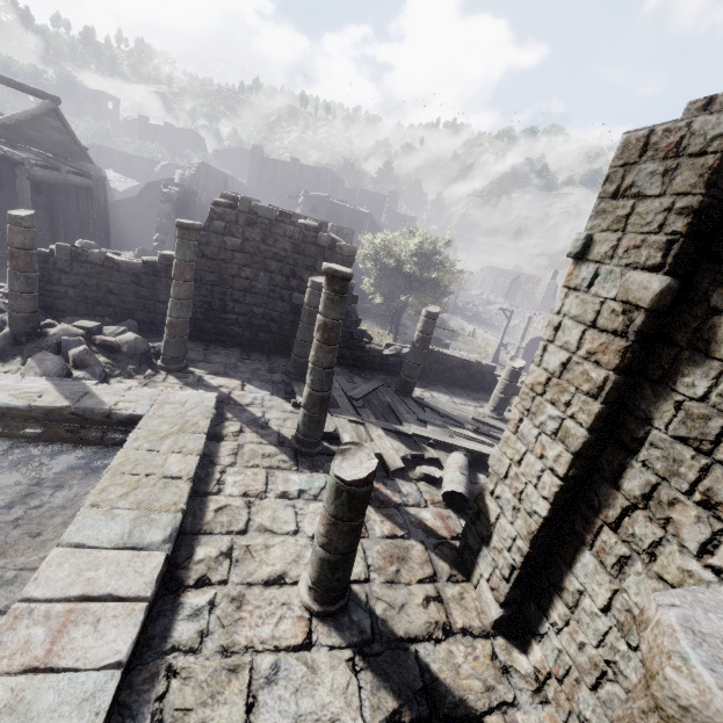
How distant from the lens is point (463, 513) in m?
7.52

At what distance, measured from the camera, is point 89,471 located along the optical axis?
647cm

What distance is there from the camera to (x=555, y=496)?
14.9 feet

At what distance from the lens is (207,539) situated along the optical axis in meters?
5.42

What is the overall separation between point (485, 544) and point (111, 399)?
757cm

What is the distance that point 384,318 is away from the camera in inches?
1421

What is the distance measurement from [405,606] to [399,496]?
7.94ft

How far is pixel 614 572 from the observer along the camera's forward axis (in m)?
4.01

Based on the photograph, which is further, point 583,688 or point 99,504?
point 99,504

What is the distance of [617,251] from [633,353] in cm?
117

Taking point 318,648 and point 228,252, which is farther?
point 228,252

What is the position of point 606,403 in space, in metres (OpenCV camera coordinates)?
(2.72, 0.46, 4.10)

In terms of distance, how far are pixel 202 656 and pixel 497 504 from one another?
4.18m

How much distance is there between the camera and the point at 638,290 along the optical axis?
12.4 feet

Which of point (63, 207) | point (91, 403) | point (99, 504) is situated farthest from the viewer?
point (63, 207)

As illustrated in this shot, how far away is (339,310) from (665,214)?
493 centimetres

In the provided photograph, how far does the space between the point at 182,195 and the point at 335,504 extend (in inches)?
1057

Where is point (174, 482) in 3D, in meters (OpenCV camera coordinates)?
(-2.90, 1.88, 5.80)

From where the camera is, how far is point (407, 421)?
33.9 ft

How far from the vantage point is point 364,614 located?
4.97 meters

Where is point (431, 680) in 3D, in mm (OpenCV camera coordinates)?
(830, 3804, 4425)

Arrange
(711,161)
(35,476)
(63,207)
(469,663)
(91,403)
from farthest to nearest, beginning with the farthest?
(63,207)
(91,403)
(35,476)
(469,663)
(711,161)
